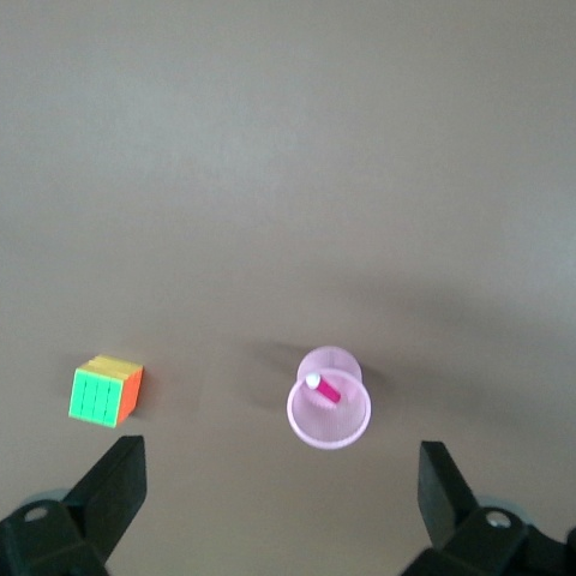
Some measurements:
Along the approach vector, what's the offset from the TCP to the pink cup?
a) 37.0 cm b) 25.9 cm
a)
Depth estimate for the pink marker, please.
a) 47.6 cm b) 77.7 cm
a)
Does the ray from the fingers go within 3 cm of the pink marker?
a) Yes b) No
b)
Is the pink cup rightward of where the gripper currently is?
a) No b) Yes
b)
